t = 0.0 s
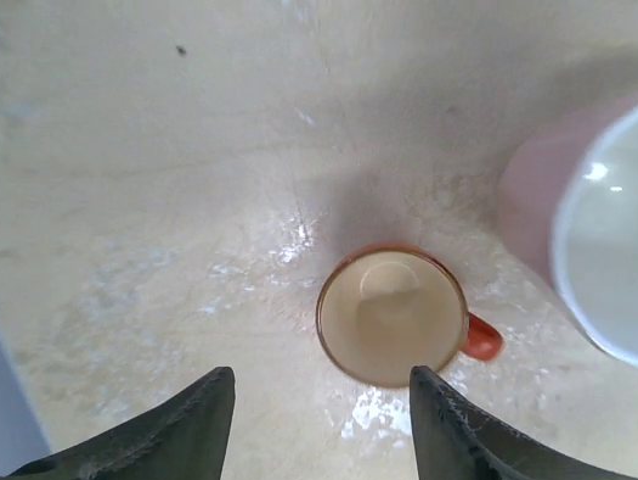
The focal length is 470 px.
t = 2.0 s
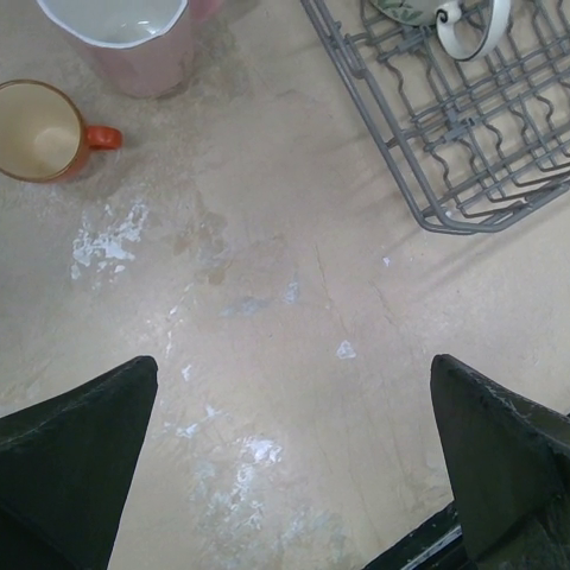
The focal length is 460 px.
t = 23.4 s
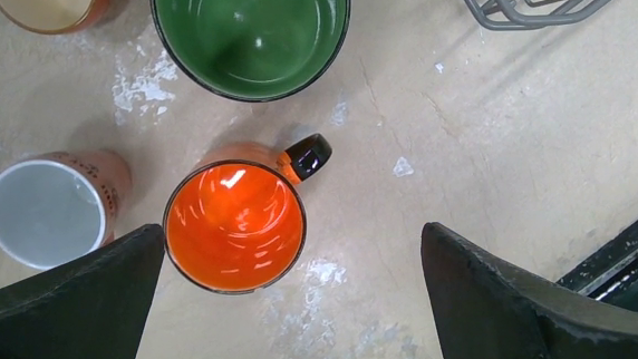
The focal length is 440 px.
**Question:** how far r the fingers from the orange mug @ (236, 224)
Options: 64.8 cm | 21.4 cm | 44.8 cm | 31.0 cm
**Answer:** 21.4 cm

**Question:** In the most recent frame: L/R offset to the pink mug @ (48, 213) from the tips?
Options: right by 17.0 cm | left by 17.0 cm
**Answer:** left by 17.0 cm

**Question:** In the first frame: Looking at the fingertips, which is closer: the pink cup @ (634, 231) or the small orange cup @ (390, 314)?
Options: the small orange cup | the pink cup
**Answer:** the small orange cup

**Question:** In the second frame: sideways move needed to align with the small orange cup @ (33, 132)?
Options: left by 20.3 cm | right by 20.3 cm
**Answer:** left by 20.3 cm

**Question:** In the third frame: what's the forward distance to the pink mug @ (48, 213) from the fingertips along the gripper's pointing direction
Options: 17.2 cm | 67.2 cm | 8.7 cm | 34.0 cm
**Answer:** 8.7 cm

